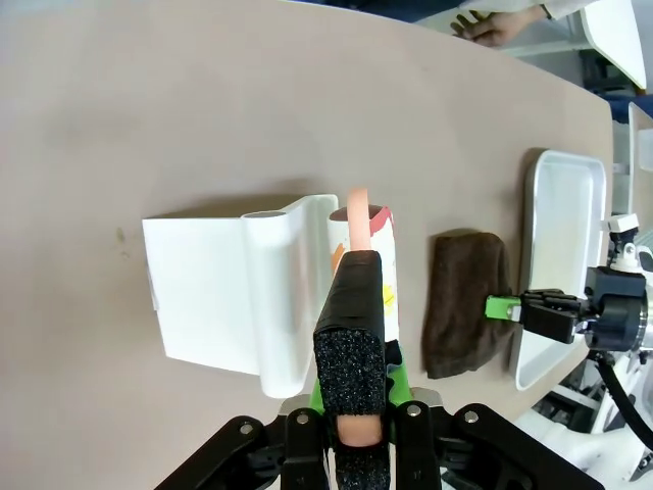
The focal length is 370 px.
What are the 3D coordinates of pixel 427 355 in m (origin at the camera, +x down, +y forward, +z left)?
(0.116, 0.389, -0.111)

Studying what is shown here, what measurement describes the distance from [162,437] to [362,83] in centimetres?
34.4

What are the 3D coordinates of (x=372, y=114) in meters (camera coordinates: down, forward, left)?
(-0.117, 0.304, -0.040)

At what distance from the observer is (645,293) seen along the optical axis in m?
0.281

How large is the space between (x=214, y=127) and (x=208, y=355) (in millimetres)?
158

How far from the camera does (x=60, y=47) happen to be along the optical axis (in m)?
0.173

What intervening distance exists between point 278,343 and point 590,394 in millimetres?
2392

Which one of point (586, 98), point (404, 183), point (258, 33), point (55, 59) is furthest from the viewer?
point (586, 98)

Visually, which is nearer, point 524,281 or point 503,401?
point 524,281

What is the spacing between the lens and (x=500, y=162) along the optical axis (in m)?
0.405

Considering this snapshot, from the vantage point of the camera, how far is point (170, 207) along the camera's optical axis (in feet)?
0.780

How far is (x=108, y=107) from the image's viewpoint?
20.2cm

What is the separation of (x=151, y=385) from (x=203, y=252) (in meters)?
0.124

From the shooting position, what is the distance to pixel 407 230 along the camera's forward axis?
0.347 m

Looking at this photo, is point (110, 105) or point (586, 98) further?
point (586, 98)

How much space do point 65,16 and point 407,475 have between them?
30.4 centimetres

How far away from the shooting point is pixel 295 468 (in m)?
0.087

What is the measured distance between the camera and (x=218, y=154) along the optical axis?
0.248 meters

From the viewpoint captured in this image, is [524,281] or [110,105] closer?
[110,105]

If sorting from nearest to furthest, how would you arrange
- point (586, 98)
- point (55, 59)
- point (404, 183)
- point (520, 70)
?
point (55, 59)
point (404, 183)
point (520, 70)
point (586, 98)

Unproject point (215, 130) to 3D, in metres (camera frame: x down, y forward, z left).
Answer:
(-0.084, 0.243, 0.078)

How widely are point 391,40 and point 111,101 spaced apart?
242 millimetres

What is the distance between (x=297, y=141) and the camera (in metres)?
0.275
